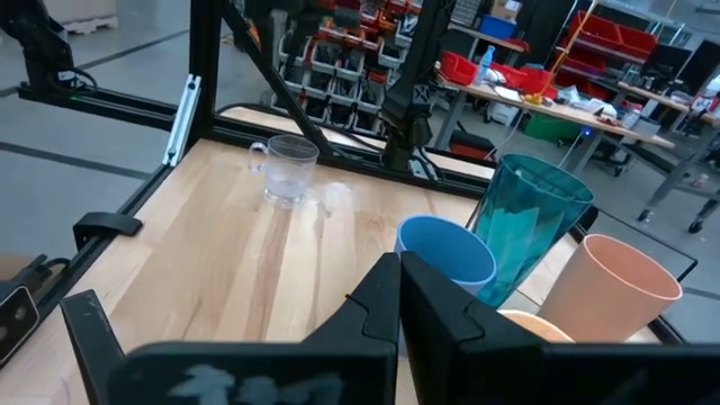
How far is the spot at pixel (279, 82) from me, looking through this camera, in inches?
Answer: 23.4 in
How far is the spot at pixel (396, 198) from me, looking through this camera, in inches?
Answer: 25.3 in
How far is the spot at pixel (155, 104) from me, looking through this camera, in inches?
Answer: 25.5 in
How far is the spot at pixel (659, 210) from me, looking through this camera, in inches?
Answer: 140.3 in
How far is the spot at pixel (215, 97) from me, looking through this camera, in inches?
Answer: 24.0 in
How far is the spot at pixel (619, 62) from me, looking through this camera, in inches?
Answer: 166.7 in
